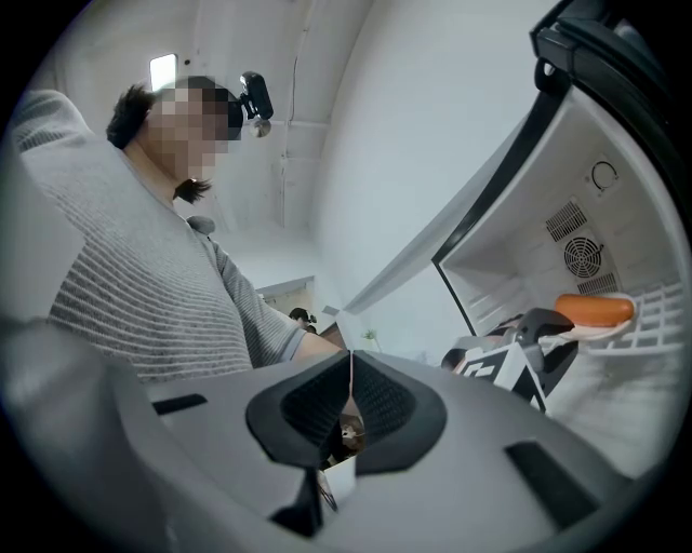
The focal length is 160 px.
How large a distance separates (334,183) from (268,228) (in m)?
1.608

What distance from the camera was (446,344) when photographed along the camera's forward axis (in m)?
1.019

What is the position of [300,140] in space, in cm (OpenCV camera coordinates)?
(-54.1, -144.9, 147.1)

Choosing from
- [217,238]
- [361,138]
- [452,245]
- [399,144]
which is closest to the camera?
[452,245]

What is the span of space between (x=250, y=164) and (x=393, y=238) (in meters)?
1.996

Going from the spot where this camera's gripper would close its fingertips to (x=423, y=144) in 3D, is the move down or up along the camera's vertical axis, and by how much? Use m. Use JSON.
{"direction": "up", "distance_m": 0.734}

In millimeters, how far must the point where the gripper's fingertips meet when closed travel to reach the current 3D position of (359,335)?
2218

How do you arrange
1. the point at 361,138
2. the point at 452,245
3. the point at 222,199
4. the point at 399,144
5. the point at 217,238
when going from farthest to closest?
1. the point at 217,238
2. the point at 222,199
3. the point at 361,138
4. the point at 399,144
5. the point at 452,245

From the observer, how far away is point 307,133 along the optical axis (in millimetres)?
1423

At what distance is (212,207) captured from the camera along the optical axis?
6.581ft

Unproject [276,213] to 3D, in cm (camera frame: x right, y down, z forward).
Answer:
(-126.0, -102.5, 259.6)

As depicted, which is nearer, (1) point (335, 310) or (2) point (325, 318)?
(1) point (335, 310)

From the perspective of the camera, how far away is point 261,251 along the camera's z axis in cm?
242.2

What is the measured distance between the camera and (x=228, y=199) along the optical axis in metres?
1.887

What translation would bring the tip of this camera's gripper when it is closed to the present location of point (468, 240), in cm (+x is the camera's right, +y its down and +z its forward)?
(21.2, -10.9, 13.6)

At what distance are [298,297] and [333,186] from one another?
2.734 m

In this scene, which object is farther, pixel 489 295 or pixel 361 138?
pixel 361 138

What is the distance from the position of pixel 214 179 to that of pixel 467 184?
2553mm

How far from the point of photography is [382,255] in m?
1.239

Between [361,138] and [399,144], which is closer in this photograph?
[399,144]

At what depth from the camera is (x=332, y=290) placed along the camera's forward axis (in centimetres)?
240.5

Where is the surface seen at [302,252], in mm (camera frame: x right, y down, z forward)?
(-782, -339, 2646)

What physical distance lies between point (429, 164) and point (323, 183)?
4.824ft

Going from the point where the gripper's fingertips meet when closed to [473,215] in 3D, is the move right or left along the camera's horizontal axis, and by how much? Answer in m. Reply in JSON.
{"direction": "right", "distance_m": 0.190}

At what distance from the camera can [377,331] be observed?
1810 millimetres

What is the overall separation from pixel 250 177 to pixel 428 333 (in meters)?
2.702

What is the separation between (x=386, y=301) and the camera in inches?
61.05
